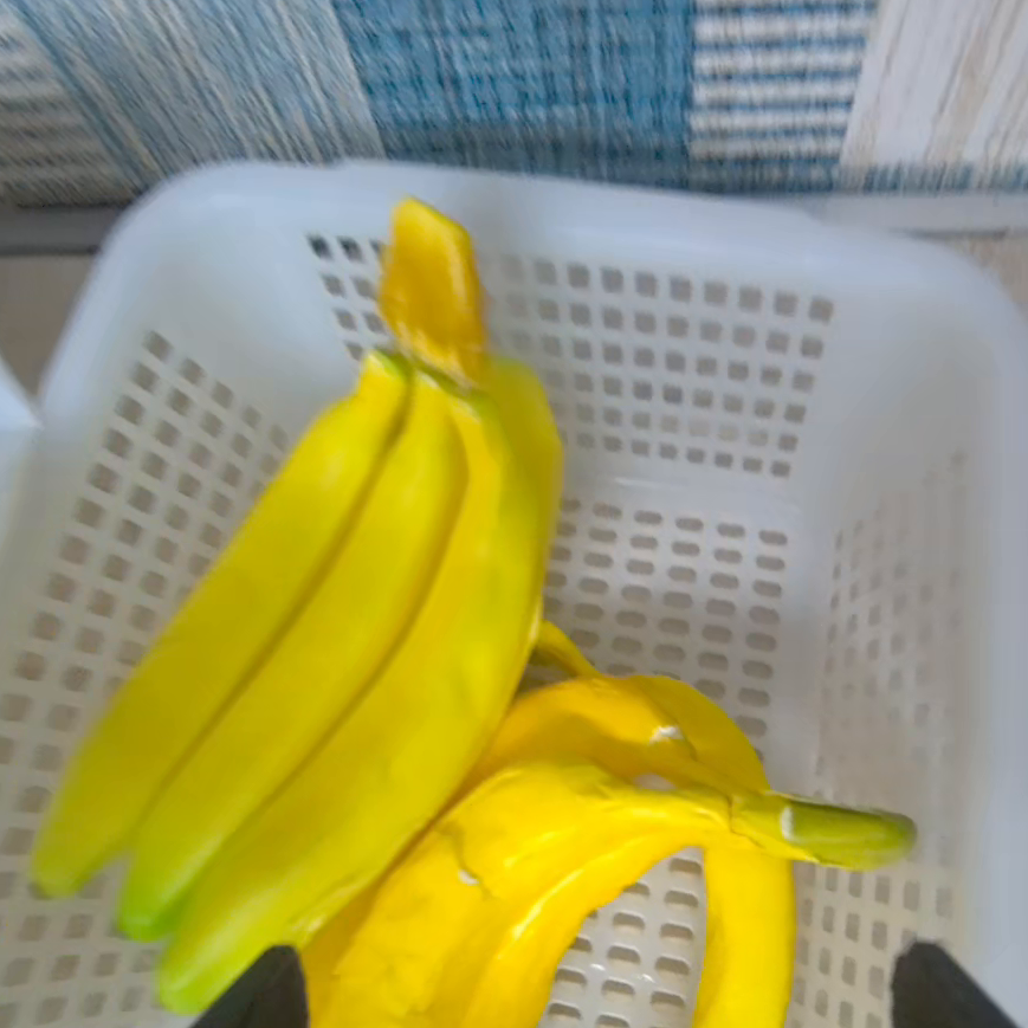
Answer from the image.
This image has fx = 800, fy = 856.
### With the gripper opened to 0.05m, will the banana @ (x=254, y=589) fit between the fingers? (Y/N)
Y.

